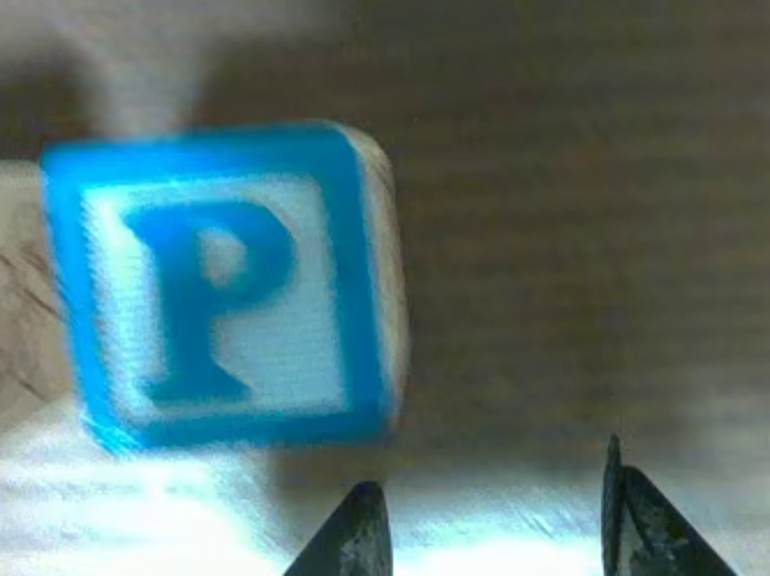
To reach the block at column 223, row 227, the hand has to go left.
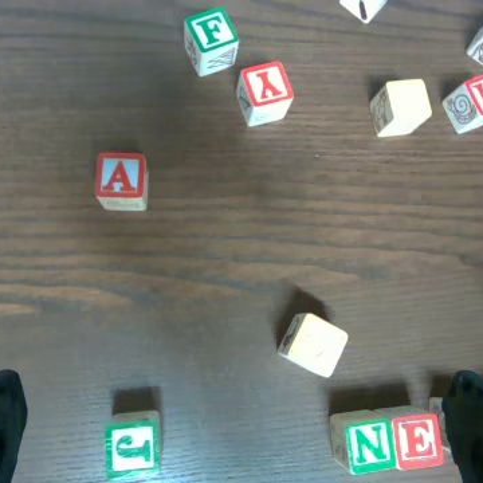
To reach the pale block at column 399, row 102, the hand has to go right.
